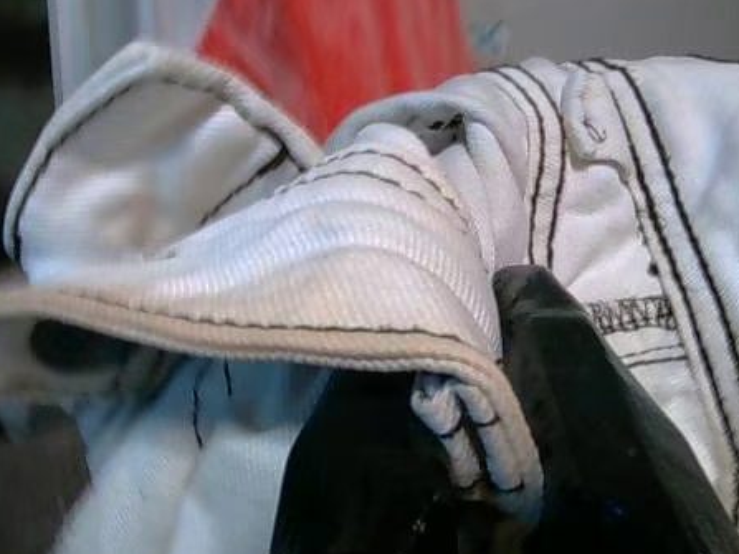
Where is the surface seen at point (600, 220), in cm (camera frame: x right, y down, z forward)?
(4.0, -1.0, 11.3)

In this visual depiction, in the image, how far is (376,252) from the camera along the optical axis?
67 millimetres

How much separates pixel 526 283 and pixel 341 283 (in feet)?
0.10

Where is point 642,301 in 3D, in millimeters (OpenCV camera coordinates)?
(44, 4, 106)

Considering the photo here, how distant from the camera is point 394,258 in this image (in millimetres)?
68

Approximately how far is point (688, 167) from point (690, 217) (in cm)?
1.1

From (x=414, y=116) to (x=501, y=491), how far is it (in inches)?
2.86

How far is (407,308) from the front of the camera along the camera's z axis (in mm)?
63

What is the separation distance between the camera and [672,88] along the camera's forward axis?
0.12 meters

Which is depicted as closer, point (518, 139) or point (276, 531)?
point (276, 531)

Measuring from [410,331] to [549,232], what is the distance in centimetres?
5.8

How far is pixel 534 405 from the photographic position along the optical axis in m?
0.06

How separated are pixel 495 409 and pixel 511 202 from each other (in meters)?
0.06

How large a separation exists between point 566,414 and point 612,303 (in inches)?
2.12

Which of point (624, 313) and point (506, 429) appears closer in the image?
point (506, 429)

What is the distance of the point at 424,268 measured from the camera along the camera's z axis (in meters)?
0.07

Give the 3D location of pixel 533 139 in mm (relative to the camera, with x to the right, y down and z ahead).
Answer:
(29, -24, 116)

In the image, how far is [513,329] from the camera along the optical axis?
0.07 m

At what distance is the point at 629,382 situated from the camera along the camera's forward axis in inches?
2.54

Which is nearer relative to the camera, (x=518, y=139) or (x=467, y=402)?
(x=467, y=402)

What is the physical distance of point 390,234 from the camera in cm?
7.1
